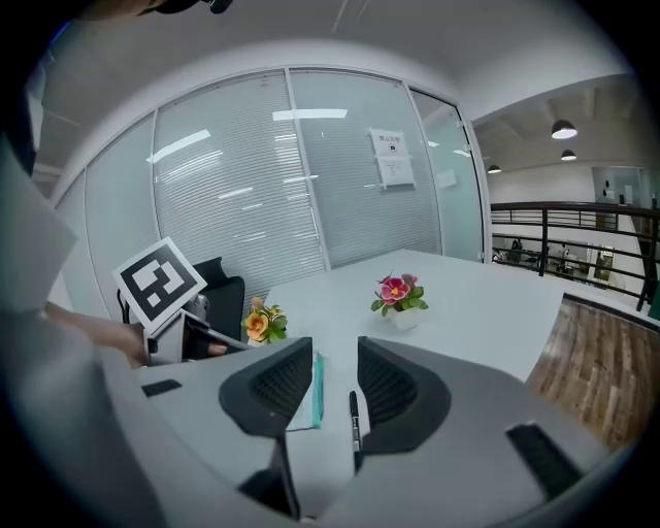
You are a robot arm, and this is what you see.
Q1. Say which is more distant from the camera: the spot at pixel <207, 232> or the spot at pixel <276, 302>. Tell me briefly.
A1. I'd go with the spot at pixel <207, 232>.

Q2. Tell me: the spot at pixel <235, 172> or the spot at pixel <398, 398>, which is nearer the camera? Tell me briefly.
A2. The spot at pixel <398, 398>.

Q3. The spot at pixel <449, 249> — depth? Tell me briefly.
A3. That's 139 centimetres.

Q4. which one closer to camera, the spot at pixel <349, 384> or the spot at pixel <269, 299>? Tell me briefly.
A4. It looks like the spot at pixel <349, 384> is nearer.

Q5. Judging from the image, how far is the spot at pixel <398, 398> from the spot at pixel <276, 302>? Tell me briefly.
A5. Looks like 71 centimetres.

